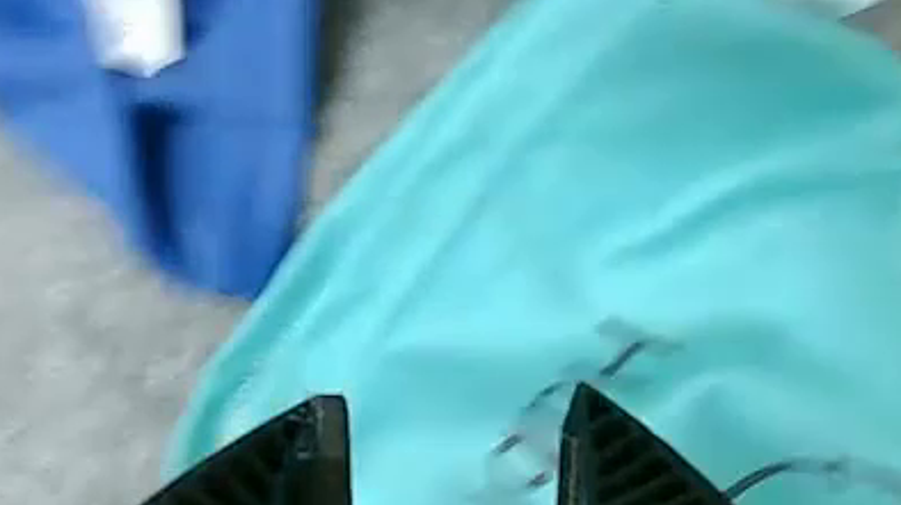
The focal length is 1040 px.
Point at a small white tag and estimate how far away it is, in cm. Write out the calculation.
Pixel: (133, 12)
Edge pixels: (88, 26), (184, 26)
Apparent size = 184 − 88 = 96 px
True size ≈ 1.8 cm
Depth = focal length × true size ÷ apparent size = 1040 × 1.8 ÷ 96 = 19.5 cm
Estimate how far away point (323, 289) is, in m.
0.231
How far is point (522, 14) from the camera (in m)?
0.212
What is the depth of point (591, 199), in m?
0.219
